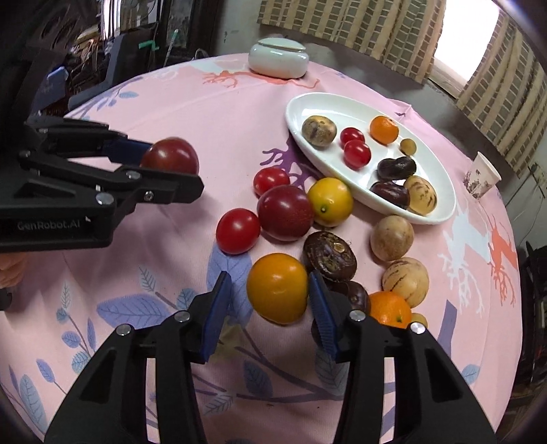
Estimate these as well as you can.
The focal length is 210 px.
in this photo, which way does the dark red tomato at pixel [238, 229] have to slide to end up at the brown fruit at pixel [392, 238]: right or left?
A: right
B: left
A
The dark red tomato at pixel [238, 229] doesn't move, so does the white plate at pixel [344, 111] have to travel farther from the camera or closer to the camera to get to it?
A: farther
B: closer
B
Could you work out how the brown fruit at pixel [392, 238] must move to reach the yellow tomato at pixel [276, 279], in terms of the camera's left/right, up/down and forward/back?
A: left by 3.6 inches / down by 0.7 inches / back by 1.3 inches
B: right by 3.6 inches / down by 0.7 inches / back by 1.3 inches
A
For the white plate at pixel [344, 111], the stationary target, which direction must the dark red tomato at pixel [238, 229] be moved horizontally in the image?
A: left
B: right
B
